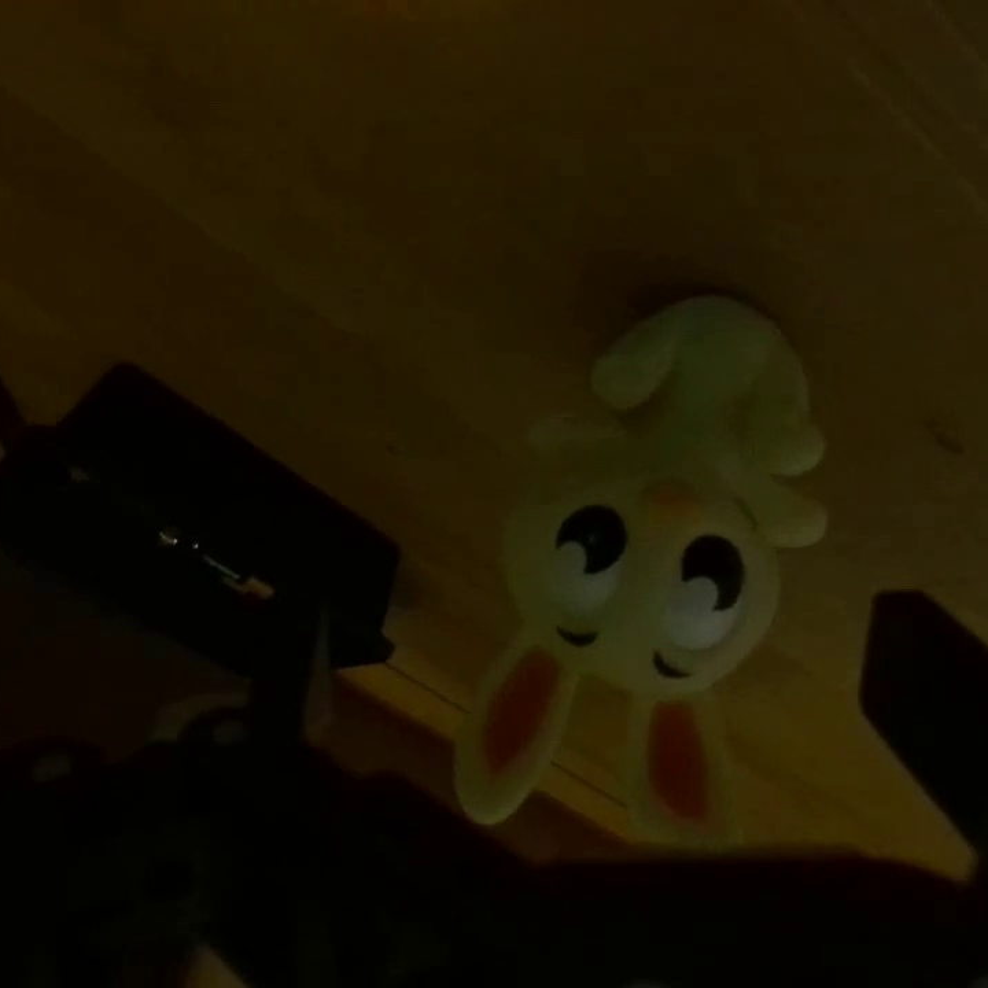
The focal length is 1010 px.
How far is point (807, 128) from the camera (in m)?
0.199
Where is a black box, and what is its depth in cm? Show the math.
Position in the image: (203, 496)
Edges: (33, 431), (390, 658)
Size in the image = sqrt((390 - 33)^2 + (658 - 431)^2) = 423 px
Physical size ≈ 17.1 cm
Distance from the camera = focal length * physical size / size in the image = 1010 * 17.1 / 423 = 40.8 cm
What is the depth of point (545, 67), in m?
0.210
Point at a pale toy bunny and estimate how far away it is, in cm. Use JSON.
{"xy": [642, 592], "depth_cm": 19.4}
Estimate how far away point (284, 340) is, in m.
0.346
